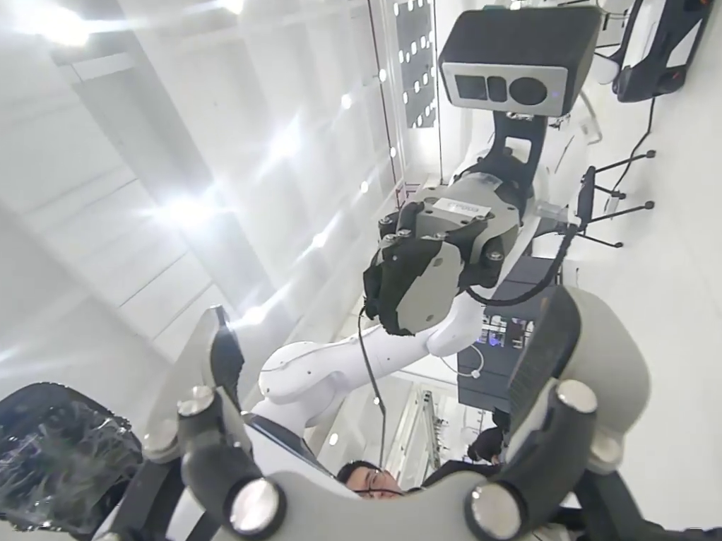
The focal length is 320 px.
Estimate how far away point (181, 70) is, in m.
4.713
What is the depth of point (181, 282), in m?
5.183
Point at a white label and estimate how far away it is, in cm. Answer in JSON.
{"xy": [444, 204], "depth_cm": 21.5}
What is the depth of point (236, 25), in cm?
510.7
